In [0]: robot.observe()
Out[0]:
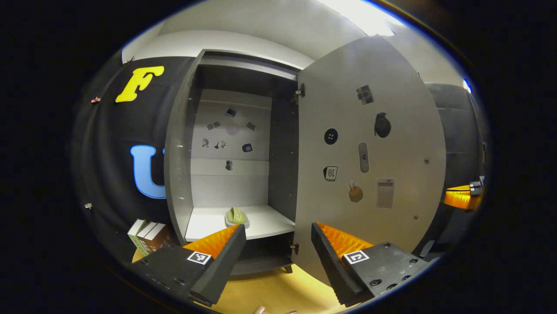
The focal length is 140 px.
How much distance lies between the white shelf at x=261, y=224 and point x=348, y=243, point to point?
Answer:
I'd say 39.0 cm.
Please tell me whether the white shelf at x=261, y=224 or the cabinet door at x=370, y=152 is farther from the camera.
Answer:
The white shelf.
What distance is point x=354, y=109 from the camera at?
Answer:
Estimated at 23.8 cm.
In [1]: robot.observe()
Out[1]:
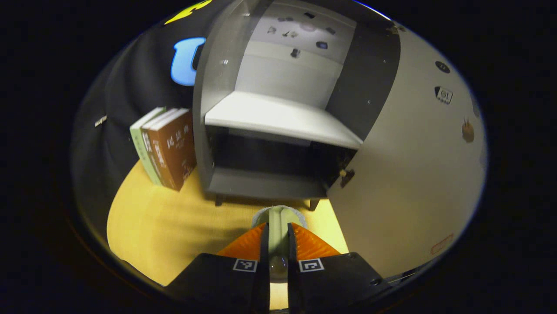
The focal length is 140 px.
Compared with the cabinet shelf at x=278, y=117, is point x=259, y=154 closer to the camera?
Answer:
no
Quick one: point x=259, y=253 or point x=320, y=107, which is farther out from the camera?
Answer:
Farther: point x=320, y=107
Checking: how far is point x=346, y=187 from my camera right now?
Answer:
Somewhere near 31.7 cm.
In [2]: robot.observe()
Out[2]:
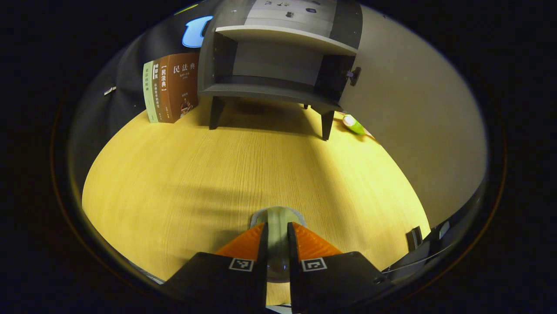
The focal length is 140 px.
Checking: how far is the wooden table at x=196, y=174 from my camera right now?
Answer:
Estimated at 23.4 cm.
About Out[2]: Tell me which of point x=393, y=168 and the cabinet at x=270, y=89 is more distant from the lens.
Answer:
The more distant is point x=393, y=168.
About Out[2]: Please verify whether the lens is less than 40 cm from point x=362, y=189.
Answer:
yes
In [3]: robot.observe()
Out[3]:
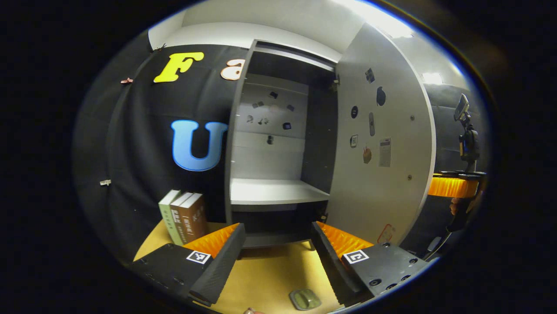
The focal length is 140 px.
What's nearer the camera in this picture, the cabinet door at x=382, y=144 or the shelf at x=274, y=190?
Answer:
The cabinet door, I think.
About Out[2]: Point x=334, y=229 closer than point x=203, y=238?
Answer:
no
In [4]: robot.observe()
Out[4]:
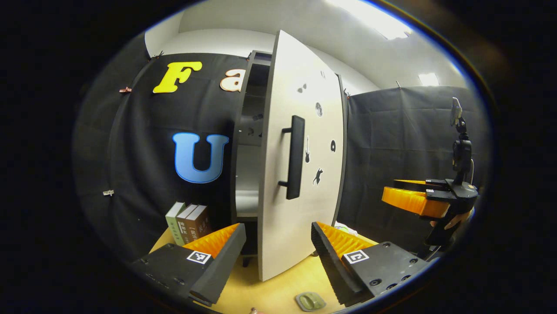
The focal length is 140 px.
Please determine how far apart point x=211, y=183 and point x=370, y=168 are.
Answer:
That's roughly 122.4 cm.
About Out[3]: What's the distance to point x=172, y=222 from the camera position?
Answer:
35.2 cm.
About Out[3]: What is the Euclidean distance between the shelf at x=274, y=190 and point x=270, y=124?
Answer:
My estimate is 38.5 cm.
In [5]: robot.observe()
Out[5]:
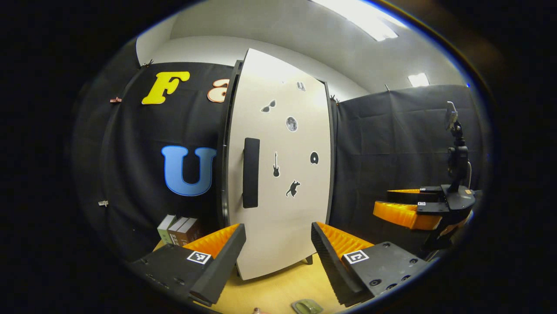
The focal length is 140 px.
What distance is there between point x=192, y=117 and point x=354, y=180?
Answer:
My estimate is 134.0 cm.
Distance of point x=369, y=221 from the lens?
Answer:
Its depth is about 82.6 cm.
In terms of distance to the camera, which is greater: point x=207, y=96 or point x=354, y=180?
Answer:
My answer is point x=354, y=180.
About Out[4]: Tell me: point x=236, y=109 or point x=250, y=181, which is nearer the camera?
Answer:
Point x=250, y=181 is nearer the lens.
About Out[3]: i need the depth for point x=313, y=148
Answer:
It's 65.3 cm away.
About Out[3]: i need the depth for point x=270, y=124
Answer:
Close to 69.6 cm.
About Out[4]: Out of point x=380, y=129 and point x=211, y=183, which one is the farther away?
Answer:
Point x=380, y=129 is farther.
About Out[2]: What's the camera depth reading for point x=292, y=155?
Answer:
That's 32.4 cm.
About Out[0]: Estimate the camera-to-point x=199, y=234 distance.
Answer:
Looks like 29.5 cm.
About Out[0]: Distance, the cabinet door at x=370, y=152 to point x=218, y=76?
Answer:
Straight line: 58.3 cm.
